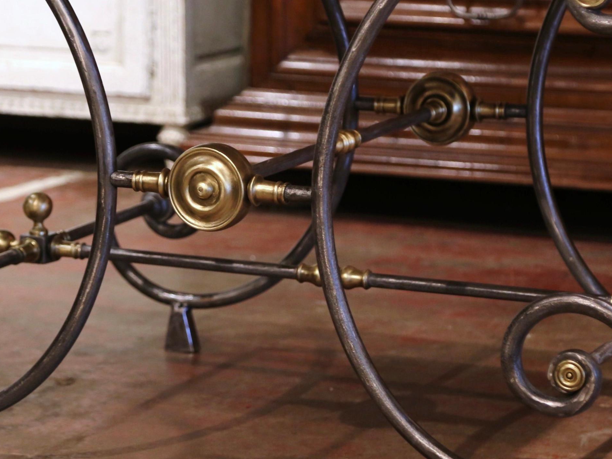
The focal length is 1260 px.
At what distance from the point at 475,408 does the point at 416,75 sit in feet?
4.03

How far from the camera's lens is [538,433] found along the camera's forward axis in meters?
1.44

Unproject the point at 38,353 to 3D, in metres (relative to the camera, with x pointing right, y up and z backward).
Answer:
(-0.36, -0.17, -1.69)

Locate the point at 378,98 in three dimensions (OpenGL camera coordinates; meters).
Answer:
(0.09, 0.16, -1.57)

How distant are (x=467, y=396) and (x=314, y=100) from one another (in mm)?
1221

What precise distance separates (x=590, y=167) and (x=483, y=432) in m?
1.15

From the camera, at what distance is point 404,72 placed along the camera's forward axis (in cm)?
264

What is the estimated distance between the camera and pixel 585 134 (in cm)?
249

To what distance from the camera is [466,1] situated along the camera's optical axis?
101 inches

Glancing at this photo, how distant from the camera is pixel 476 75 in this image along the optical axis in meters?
2.59

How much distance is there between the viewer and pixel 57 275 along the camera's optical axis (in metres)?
2.11

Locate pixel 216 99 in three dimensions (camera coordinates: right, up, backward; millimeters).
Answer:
(-211, 308, -2986)

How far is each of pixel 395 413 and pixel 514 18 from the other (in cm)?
154

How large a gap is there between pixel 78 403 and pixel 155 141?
1898mm

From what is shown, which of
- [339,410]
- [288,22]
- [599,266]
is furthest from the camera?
[288,22]

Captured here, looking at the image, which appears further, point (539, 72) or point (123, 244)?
point (123, 244)

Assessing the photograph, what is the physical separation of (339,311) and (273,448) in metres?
0.28

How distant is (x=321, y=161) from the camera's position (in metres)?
1.14

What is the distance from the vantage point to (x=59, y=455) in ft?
4.41

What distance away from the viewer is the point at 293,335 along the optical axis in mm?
1798

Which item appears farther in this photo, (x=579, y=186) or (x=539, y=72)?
(x=579, y=186)

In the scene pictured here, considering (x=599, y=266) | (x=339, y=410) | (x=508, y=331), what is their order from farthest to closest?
(x=599, y=266) → (x=339, y=410) → (x=508, y=331)

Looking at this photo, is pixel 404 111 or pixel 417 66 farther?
pixel 417 66
